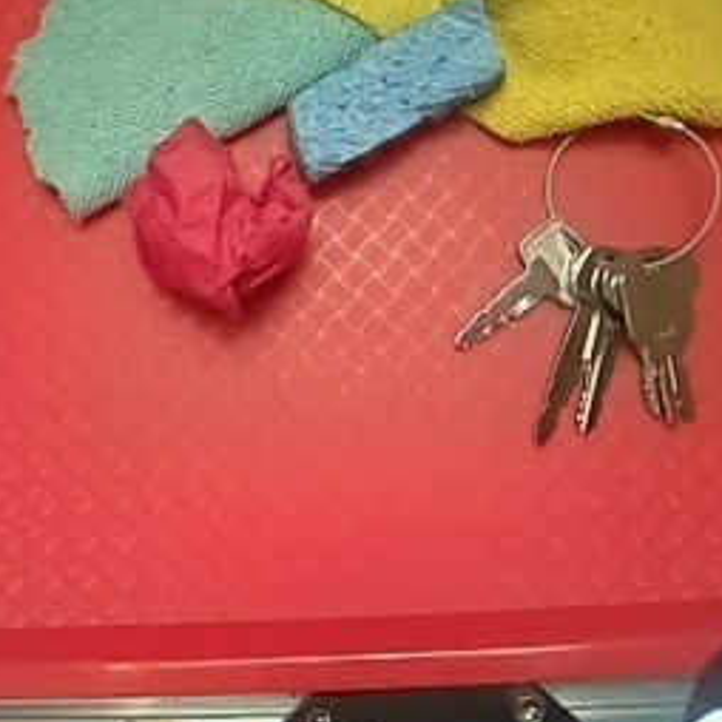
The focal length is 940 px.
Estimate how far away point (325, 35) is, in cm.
28.0
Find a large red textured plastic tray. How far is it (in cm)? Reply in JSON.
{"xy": [285, 518], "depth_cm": 27.8}
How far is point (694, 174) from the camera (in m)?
0.282
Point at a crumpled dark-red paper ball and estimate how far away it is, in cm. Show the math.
Position in the image: (220, 217)
Edges: (130, 190), (304, 253)
Size in the image = √((304 - 130)² + (253 - 190)²) = 185 px
Actual size ≈ 5.2 cm
Depth = focal length × actual size / size in the image = 940 × 5.2 / 185 = 26.4 cm
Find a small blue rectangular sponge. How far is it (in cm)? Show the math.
Position in the image: (402, 83)
Edges: (294, 145), (493, 34)
Size in the image = √((493 - 294)² + (145 - 34)²) = 228 px
Actual size ≈ 6.5 cm
Depth = focal length × actual size / size in the image = 940 × 6.5 / 228 = 26.8 cm
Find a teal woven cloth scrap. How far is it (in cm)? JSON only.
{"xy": [166, 61], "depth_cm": 28.4}
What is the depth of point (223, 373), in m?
0.282
